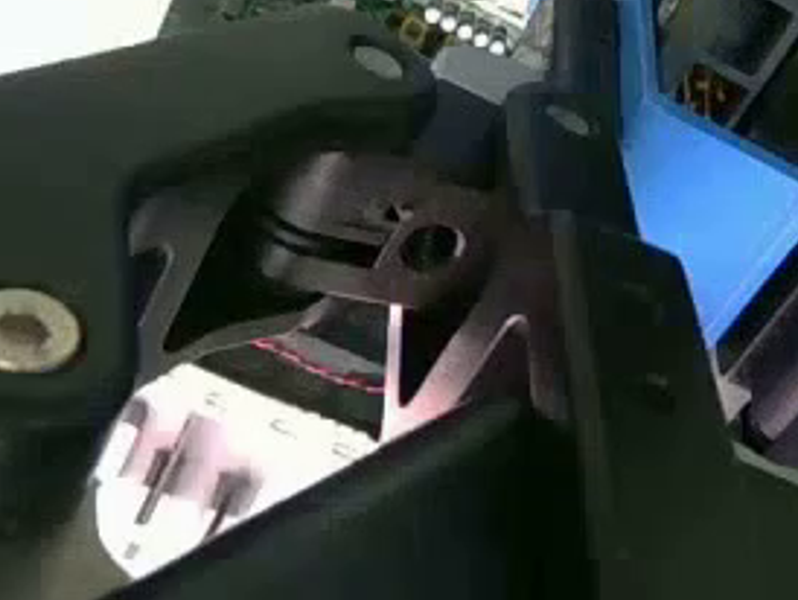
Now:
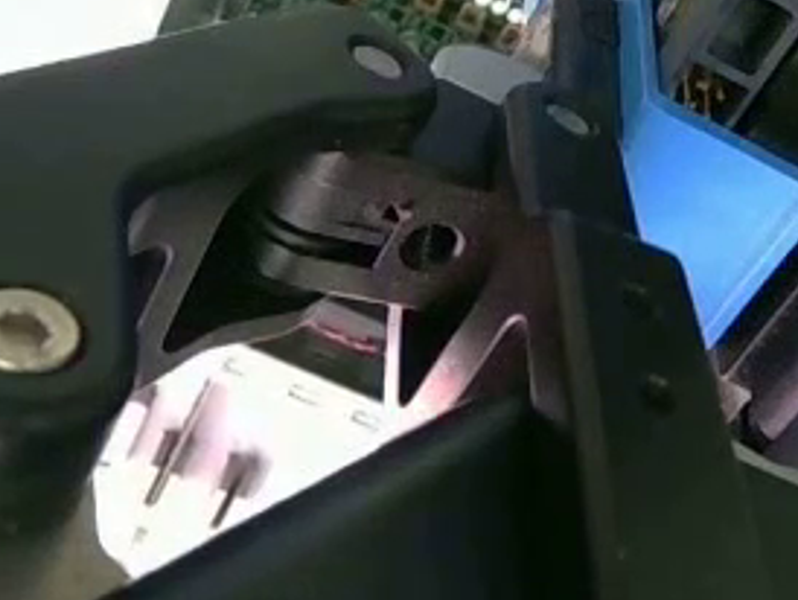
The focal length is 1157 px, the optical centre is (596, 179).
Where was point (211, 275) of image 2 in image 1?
on the gripper
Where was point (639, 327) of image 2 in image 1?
on the gripper
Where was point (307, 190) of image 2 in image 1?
on the gripper
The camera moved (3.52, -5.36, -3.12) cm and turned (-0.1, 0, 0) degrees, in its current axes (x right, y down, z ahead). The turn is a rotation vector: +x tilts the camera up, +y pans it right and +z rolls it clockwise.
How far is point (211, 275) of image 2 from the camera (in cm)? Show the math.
Same point in image 1: it moves with the camera, so can't triangulate
Estimated depth ≈ 10.4 cm
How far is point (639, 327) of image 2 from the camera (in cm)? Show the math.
Same point in image 1: it moves with the camera, so can't triangulate
Estimated depth ≈ 8.6 cm
